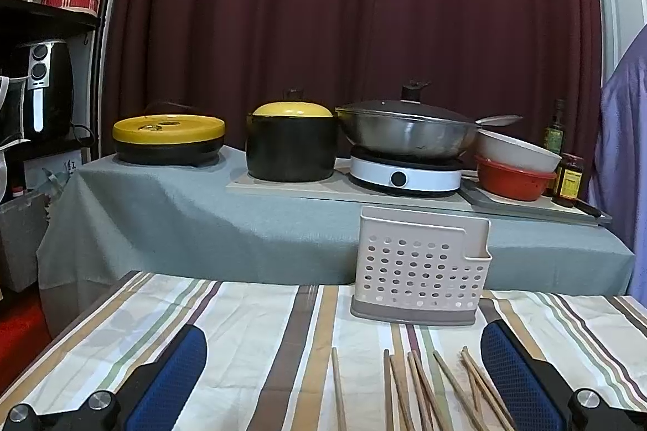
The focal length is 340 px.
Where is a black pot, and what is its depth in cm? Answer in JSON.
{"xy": [293, 136], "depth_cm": 68.6}
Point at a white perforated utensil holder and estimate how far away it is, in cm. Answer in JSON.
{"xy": [422, 266], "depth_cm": 43.6}
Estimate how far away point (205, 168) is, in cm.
74.6
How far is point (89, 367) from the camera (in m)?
0.292
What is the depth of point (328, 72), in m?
1.019
